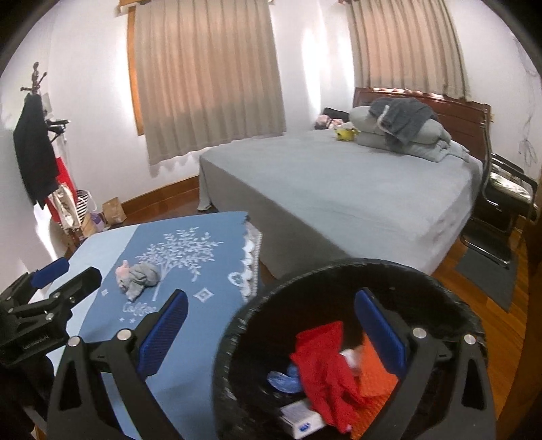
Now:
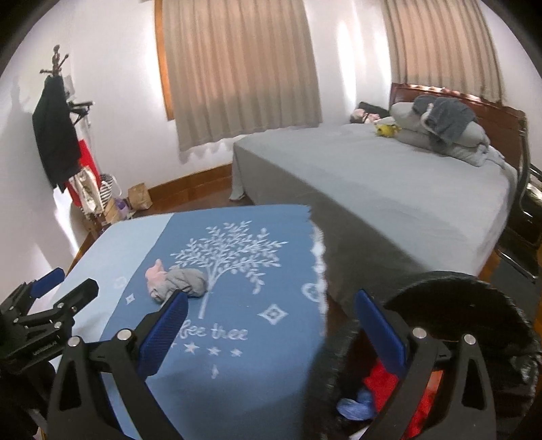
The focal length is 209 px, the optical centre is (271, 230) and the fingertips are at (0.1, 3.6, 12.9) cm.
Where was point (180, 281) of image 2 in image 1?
[138, 273]
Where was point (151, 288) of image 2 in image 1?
[119, 280]
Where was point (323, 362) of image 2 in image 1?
[232, 327]
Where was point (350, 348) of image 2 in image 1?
[253, 318]
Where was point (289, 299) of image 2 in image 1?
[216, 283]
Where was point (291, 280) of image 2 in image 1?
[220, 270]
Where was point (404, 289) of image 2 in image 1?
[309, 274]
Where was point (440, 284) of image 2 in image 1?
[351, 270]
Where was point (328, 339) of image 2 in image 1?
[239, 312]
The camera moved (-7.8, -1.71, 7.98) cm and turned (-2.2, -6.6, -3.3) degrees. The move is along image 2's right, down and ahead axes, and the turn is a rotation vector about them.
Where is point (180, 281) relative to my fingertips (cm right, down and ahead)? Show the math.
In image 1: (138, 273)
Lens distortion: too large to triangulate
Depth by eye ≈ 25.0 cm
Right of the camera ≈ -12.1 cm
Down from the camera ≈ 6.7 cm
From the fingertips = (right, down, depth) - fingertips = (-12.1, 6.7, 25.0) - (0.1, 3.6, 12.9) = (-12.2, 3.1, 12.1) cm
Between the fingers? no
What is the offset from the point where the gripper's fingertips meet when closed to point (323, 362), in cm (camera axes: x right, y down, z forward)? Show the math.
In image 1: (232, 327)
Lens distortion: too large to triangulate
Depth by eye ≈ 16.5 cm
Right of the camera ≈ 4.9 cm
Down from the camera ≈ 12.5 cm
From the fingertips = (right, down, depth) - fingertips = (4.9, 12.5, 16.5) - (0.1, 3.6, 12.9) = (4.8, 8.9, 3.6) cm
Between the fingers? no
